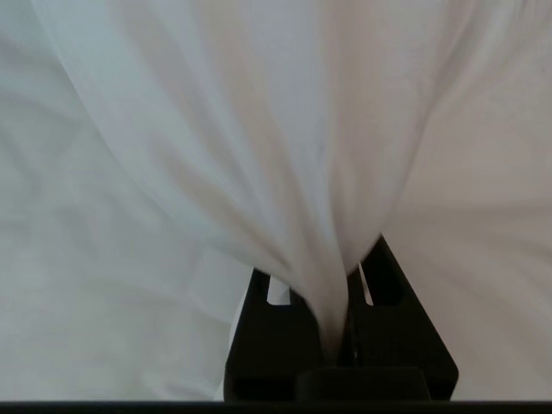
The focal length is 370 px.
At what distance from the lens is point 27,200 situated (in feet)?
0.901

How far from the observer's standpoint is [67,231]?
28.3 centimetres

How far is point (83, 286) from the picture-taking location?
0.281 m

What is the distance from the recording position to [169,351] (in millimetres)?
299

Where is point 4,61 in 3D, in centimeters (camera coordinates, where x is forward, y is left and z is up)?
(28.1, 20.1, 10.8)

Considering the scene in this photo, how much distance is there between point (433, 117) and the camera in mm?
214

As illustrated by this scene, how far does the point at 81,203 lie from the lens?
290mm

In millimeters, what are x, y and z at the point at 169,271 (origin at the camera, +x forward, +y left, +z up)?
(307, 88, -53)

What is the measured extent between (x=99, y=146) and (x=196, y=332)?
17.1 cm

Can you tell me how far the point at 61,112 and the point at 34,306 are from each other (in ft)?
0.479

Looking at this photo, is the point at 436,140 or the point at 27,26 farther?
the point at 27,26

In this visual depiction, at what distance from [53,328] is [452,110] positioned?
1.005 feet

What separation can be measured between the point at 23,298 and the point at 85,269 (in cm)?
4.2

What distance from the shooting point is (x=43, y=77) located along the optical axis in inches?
11.45

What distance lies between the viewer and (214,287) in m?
0.311

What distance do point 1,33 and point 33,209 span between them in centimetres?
13.5

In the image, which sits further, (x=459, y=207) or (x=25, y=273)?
(x=25, y=273)

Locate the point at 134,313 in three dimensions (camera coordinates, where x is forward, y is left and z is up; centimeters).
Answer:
(29.3, 11.1, -8.3)

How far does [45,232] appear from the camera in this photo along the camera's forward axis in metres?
0.276

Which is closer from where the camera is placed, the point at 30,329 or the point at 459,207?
the point at 459,207

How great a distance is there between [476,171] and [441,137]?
0.029 meters
